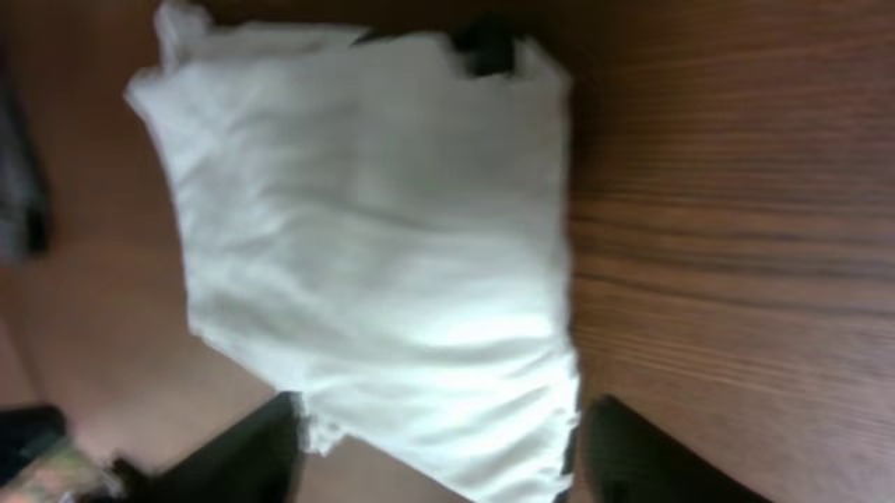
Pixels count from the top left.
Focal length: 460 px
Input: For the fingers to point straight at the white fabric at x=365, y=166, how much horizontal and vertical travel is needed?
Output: 2.5 cm to the left, 3.5 cm up.
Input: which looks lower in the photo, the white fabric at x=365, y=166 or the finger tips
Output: The finger tips.
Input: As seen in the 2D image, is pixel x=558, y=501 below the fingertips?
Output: Yes.
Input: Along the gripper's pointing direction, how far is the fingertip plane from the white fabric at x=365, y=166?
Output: 7.2 cm.
